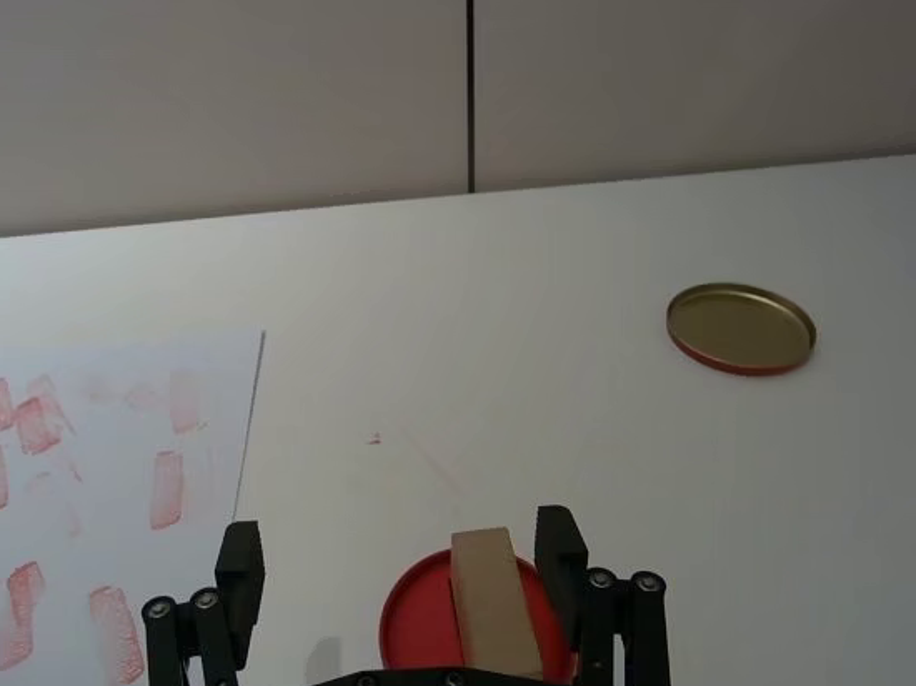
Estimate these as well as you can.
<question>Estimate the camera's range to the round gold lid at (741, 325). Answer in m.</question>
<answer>0.323 m</answer>
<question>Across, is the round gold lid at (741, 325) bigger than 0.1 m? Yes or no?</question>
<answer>No</answer>
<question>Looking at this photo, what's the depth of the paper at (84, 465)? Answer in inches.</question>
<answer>11.7 in</answer>
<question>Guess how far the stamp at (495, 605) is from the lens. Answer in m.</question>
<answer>0.186 m</answer>
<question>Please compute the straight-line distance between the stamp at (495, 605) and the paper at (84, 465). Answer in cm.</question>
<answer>20.4 cm</answer>
